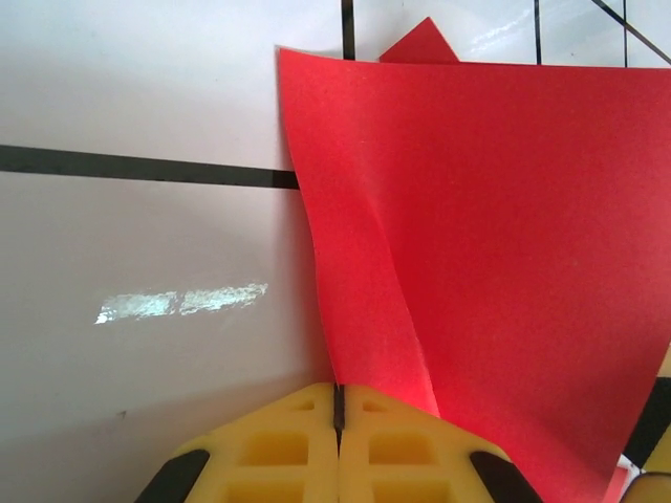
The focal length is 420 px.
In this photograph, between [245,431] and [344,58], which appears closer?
[245,431]

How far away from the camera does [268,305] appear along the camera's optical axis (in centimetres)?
8.8

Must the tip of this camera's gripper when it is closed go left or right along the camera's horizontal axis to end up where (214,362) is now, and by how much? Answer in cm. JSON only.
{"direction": "left", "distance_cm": 2.5}

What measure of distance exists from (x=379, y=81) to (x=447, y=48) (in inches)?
0.83

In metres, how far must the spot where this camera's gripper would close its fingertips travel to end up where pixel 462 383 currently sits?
0.032

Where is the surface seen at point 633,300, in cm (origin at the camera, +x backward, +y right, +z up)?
(-9.4, 6.9, -1.1)

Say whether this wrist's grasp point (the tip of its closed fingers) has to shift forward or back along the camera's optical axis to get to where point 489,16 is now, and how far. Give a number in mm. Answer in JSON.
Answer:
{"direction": "forward", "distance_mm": 49}

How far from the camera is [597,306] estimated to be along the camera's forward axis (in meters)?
0.095

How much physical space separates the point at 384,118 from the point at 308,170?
0.022 meters

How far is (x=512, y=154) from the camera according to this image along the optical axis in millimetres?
93

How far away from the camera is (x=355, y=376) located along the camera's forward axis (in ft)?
0.306

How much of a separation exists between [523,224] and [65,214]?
92 millimetres

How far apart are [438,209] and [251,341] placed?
0.053 m

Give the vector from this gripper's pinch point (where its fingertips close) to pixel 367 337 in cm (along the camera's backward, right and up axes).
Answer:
(-0.1, 0.6, 1.5)

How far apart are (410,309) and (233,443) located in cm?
5.3

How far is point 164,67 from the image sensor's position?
2.98 inches

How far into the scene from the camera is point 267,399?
8.8 cm

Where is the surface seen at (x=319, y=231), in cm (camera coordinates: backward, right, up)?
(-9.3, -0.3, 0.5)

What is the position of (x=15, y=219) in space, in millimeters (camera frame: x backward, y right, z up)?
(-62, -48, 5)

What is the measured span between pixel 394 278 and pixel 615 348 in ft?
0.178

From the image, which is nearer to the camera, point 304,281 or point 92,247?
point 92,247

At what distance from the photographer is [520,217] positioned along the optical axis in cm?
9.5

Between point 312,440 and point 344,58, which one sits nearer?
point 312,440

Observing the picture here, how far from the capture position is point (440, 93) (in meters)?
0.095

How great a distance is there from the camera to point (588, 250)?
0.094 m
